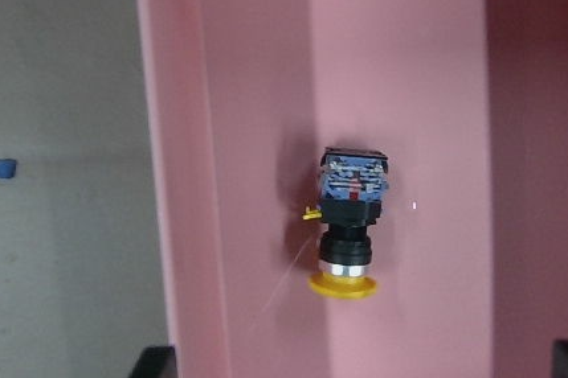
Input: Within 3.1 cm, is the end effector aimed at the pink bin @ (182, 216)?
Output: no
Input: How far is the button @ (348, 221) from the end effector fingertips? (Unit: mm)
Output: 163 mm
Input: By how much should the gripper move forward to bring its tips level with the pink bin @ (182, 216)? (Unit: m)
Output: 0.113 m
